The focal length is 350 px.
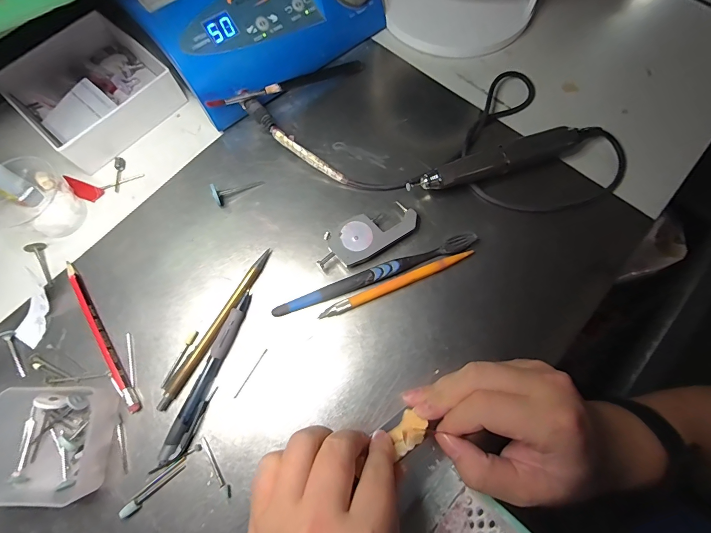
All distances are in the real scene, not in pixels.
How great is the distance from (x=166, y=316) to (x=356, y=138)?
0.238 meters

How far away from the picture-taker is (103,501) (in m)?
0.253

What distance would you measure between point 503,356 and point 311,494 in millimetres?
181

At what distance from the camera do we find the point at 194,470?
0.847ft

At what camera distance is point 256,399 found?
276mm

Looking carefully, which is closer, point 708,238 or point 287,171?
point 287,171

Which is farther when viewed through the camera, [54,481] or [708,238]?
[708,238]

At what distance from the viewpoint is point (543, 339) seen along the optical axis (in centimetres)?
28.4

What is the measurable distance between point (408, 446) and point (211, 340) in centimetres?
17.0

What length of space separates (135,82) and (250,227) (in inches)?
8.76

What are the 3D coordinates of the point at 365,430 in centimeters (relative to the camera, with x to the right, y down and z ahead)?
(0.8, 12.3, 26.3)

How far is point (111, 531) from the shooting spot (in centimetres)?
24.5

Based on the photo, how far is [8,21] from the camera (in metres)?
0.211

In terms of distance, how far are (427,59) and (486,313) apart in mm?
278

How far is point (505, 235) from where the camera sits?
311 mm

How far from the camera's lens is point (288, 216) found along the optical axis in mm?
324

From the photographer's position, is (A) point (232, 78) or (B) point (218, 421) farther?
(A) point (232, 78)

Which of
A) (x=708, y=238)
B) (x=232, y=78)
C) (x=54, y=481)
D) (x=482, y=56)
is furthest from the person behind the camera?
(x=708, y=238)

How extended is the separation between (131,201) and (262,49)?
0.189 metres

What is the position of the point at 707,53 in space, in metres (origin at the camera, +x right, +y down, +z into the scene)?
(0.397, -0.240, 0.397)

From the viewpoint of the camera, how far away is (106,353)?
28.2cm

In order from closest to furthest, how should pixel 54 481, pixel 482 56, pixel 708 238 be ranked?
pixel 54 481 → pixel 482 56 → pixel 708 238

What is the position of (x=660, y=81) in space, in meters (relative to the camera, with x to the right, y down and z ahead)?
(0.337, -0.205, 0.388)
